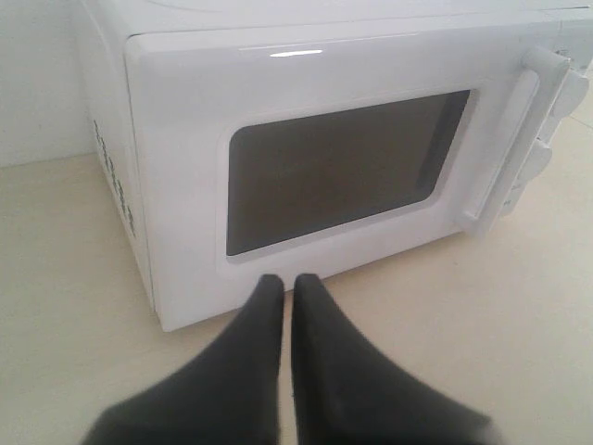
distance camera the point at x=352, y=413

5.6 centimetres

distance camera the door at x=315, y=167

36.1 centimetres

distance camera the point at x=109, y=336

39.7 centimetres

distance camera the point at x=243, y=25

29.2 centimetres

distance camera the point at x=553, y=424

36.9 centimetres

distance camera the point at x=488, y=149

44.7 centimetres

